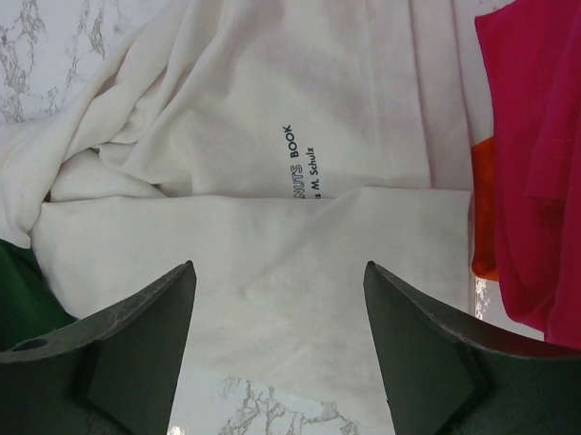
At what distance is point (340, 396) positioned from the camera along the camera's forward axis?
0.732 ft

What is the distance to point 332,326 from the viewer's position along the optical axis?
22.3 centimetres

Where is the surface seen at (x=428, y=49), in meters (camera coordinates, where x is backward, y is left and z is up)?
(-0.200, -0.073, 0.089)

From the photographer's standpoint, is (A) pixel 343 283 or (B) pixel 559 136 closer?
(B) pixel 559 136

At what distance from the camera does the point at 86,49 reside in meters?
0.287

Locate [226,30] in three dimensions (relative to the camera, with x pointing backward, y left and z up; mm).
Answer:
(-242, 42, 122)

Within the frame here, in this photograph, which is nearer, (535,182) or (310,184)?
(535,182)

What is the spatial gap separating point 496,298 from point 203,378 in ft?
0.638

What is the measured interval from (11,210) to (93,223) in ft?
0.190

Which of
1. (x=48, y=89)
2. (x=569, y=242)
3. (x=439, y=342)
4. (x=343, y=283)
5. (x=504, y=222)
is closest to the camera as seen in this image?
(x=439, y=342)

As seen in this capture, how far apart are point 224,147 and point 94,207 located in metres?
0.120

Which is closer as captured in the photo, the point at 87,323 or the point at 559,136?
the point at 87,323

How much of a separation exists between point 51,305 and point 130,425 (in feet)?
0.871

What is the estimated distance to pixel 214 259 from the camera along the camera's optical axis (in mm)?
251

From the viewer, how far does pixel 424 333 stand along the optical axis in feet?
0.288

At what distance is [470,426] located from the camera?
0.068m

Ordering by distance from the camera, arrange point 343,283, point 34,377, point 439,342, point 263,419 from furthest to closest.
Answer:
point 263,419, point 343,283, point 439,342, point 34,377

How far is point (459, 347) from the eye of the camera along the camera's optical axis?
7.1cm

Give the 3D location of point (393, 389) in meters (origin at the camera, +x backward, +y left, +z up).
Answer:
(-0.113, -0.032, -0.053)

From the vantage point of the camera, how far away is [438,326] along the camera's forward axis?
0.085 m

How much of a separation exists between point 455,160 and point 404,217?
0.040 m

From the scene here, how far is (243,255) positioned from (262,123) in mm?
86

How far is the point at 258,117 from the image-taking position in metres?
0.237
